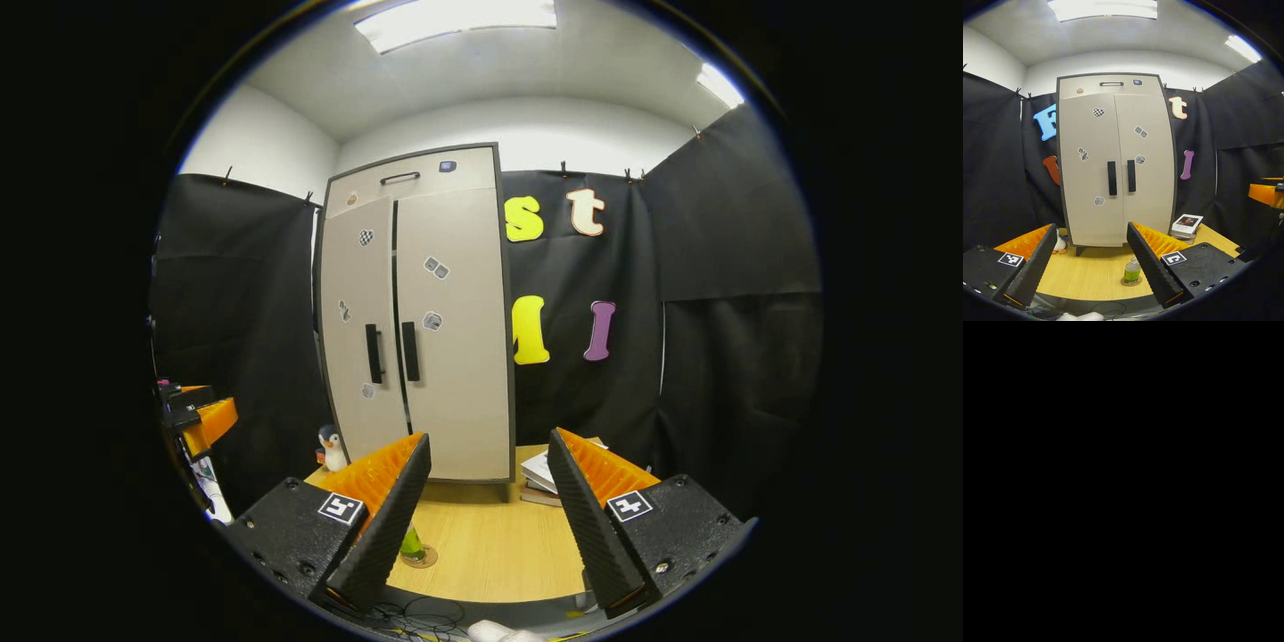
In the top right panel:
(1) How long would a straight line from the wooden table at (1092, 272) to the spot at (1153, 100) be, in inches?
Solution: 35.1 inches
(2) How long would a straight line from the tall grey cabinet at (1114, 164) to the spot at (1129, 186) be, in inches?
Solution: 3.8 inches
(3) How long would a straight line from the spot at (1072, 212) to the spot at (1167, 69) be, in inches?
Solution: 79.3 inches
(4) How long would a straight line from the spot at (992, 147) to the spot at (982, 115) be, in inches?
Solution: 10.7 inches
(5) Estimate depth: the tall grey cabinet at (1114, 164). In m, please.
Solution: 0.494 meters
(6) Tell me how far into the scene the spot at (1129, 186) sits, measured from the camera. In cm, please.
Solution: 49.3 centimeters
